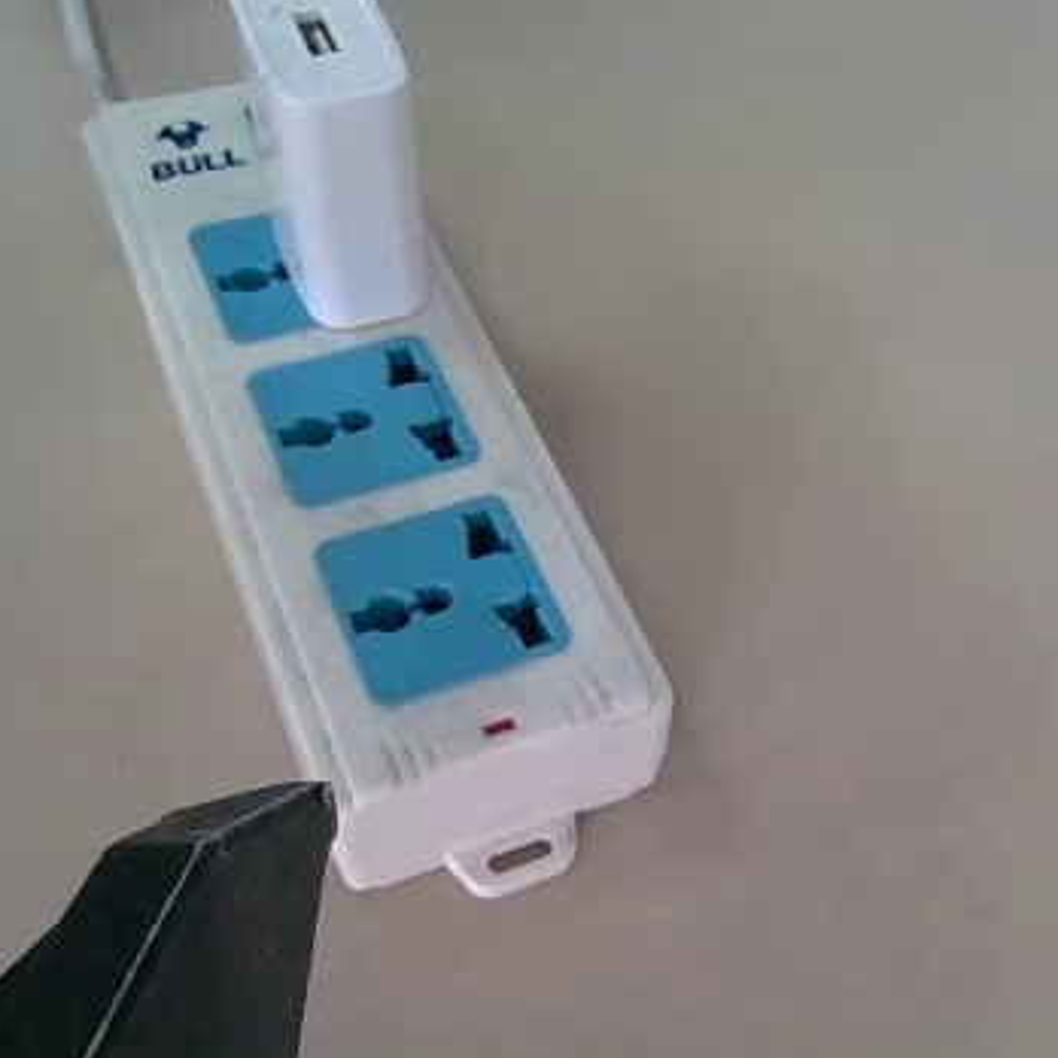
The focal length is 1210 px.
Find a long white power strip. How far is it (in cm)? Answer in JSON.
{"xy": [463, 673], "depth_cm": 19.2}
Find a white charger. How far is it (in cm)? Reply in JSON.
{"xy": [323, 53], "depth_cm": 19.5}
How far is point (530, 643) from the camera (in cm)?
20.1
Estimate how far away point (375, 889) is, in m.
0.207
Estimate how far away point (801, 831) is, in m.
0.222
